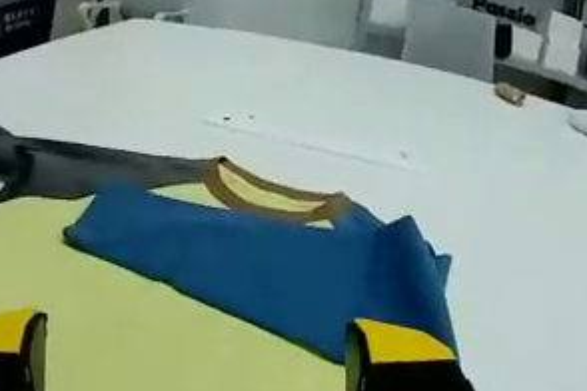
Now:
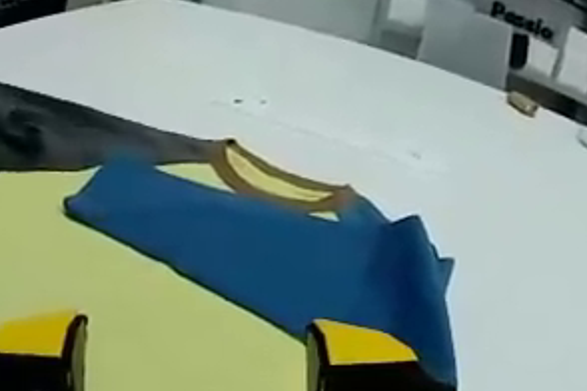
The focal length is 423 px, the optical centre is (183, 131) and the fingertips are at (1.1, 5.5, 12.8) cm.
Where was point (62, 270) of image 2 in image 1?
[66, 297]
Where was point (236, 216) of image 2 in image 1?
[233, 232]
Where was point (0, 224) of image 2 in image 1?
[2, 257]
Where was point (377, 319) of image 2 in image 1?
[402, 318]
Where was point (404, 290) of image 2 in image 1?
[403, 290]
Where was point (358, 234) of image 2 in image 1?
[353, 240]
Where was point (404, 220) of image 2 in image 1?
[398, 221]
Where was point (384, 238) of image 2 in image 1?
[379, 241]
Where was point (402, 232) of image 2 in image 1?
[396, 233]
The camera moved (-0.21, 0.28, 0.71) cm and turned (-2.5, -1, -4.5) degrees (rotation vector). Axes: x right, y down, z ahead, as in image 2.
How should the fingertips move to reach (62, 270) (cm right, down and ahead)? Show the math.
Same point in image 1: (66, 297)
Lens distortion: too large to triangulate
Estimated depth ≈ 24.4 cm
Right of the camera ≈ -7.4 cm
Down from the camera ≈ 8.6 cm
From the fingertips = (right, down, depth) - fingertips = (-7.4, 8.6, 24.4) - (1.1, 5.5, 12.8) = (-8.5, 3.1, 11.6) cm
Between the fingers? no
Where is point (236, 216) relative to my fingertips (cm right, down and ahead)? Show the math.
Same point in image 1: (233, 232)
Lens distortion: small
With the camera's turn undone = (233, 232) rotated by (2.5, 1, 4.5) degrees = (233, 217)
Shift in x = 233 - 236 = -3 px, too small to triangulate
Estimated depth ≈ 30.6 cm
Right of the camera ≈ 3.9 cm
Down from the camera ≈ 6.3 cm
From the fingertips = (right, down, depth) - fingertips = (3.9, 6.3, 30.6) - (1.1, 5.5, 12.8) = (2.8, 0.8, 17.8) cm
Between the fingers? no
